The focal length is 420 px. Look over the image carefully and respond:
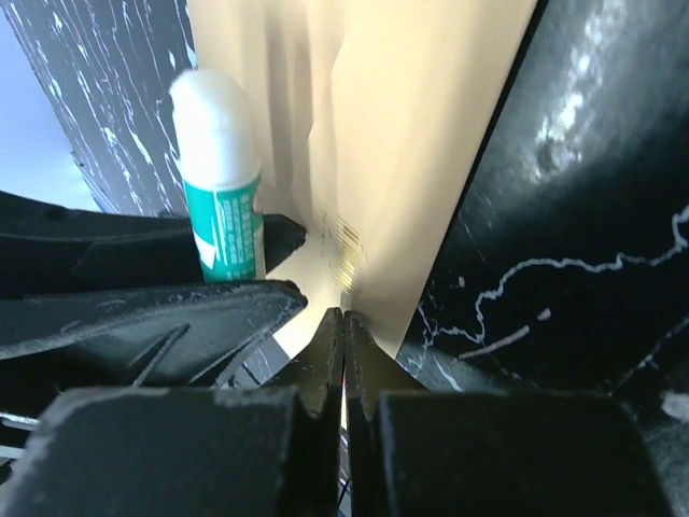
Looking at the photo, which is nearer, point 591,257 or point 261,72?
point 591,257

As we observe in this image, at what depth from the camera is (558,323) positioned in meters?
0.08

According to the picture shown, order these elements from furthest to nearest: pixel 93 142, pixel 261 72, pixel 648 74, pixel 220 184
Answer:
1. pixel 93 142
2. pixel 261 72
3. pixel 220 184
4. pixel 648 74

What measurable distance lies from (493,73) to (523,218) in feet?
0.09

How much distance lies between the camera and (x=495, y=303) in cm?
9.4

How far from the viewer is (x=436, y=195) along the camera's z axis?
0.09 meters

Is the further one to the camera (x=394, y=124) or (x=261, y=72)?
(x=261, y=72)

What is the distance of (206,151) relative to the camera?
0.09 m

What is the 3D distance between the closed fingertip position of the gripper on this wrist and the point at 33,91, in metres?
0.57

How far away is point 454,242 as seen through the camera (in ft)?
0.31

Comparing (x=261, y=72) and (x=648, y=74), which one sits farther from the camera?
(x=261, y=72)

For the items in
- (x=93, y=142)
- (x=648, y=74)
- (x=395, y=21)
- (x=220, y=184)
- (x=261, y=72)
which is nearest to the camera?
(x=648, y=74)

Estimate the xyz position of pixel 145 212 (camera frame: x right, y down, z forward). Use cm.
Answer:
(-17.8, -4.4, 36.7)

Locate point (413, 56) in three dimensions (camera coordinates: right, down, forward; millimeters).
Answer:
(12, -38, 78)

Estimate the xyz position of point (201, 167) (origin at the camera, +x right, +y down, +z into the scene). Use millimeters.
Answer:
(-33, -22, 95)

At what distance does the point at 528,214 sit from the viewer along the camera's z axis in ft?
0.25

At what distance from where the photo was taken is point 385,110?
9.0cm

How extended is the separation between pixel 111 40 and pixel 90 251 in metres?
0.14

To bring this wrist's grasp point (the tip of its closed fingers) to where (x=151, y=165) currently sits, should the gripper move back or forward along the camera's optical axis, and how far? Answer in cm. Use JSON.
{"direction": "forward", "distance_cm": 12.0}

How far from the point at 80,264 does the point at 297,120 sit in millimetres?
87

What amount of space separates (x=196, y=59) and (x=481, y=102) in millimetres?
116

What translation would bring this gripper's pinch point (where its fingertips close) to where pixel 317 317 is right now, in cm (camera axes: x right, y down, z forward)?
(-1.1, 0.3, 2.5)

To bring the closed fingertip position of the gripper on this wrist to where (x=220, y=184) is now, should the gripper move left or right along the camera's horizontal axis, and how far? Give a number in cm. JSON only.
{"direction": "left", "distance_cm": 2.8}

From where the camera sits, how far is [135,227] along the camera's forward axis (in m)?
0.14

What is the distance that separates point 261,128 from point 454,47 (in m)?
0.08

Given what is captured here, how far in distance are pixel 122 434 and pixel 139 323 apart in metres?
0.10

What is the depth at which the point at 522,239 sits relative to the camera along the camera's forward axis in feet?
0.26
